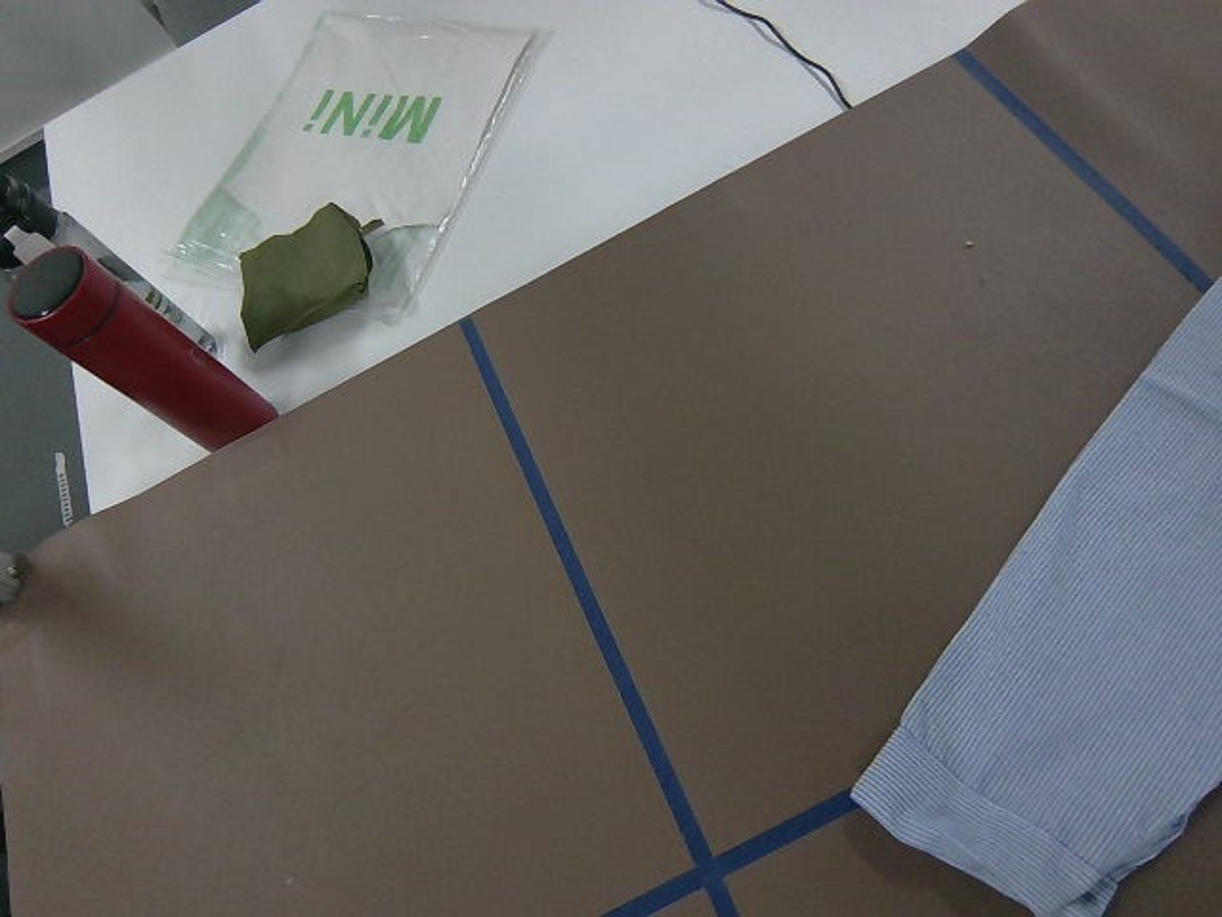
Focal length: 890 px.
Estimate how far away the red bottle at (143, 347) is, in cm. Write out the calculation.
Physical span ≈ 6.1 cm
Edge pixels: (112, 387), (166, 320)
Span in pixels = sqrt((166 - 112)^2 + (387 - 320)^2) = 86 px
Depth = focal length * physical span / span in pixels = 890 * 6.1 / 86 = 63.1 cm
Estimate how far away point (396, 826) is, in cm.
49.8
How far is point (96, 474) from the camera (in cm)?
80.0
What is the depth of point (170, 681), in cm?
57.7
